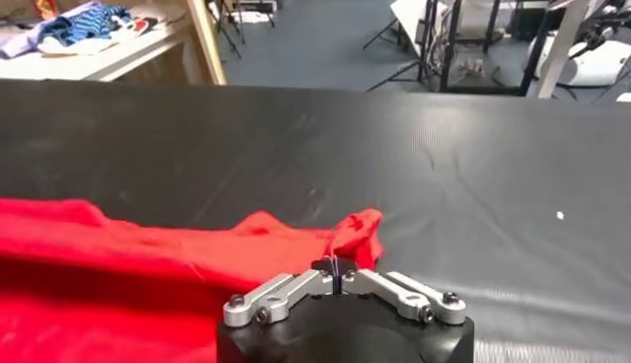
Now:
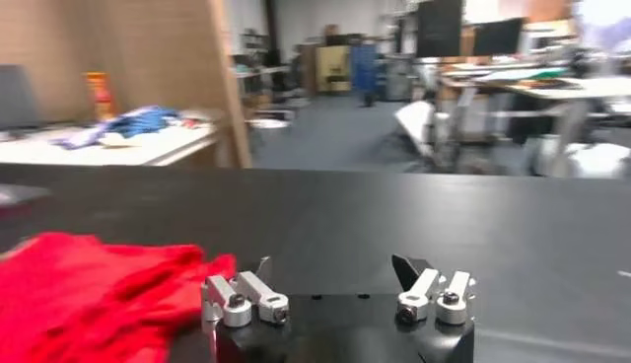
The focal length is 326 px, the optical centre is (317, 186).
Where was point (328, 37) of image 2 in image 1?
out of view
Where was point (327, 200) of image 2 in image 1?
[284, 126]
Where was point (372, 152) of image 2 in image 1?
[362, 51]
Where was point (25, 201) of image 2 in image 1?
out of view
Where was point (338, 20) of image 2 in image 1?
out of view
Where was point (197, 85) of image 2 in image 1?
out of view
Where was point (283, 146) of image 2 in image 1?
[266, 44]
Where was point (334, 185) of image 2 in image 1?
[294, 108]
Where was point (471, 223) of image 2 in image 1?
[432, 155]
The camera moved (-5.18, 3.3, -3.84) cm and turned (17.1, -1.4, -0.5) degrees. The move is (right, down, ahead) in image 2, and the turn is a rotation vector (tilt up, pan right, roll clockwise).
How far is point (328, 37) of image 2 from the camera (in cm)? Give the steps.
In image 1: out of view, so can't triangulate
Depth ≈ 614.4 cm
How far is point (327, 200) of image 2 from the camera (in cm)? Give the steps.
In image 1: (284, 126)
Lens distortion: small
With the camera's turn undone = (284, 126) rotated by (-17.1, 1.4, 0.5) degrees = (292, 224)
Parallax in x = 292 − 327 = -35 px
Pixels from centre = 292 − 317 = -25 px
Depth = (focal length × move right − pixels from centre × move ahead) / parallax = (326 × (-5.18) − (-25) × (-3.84)) / (-35) = (-1688.68 − 96) / (-35) = -1784.68 / (-35) = 51.0 cm
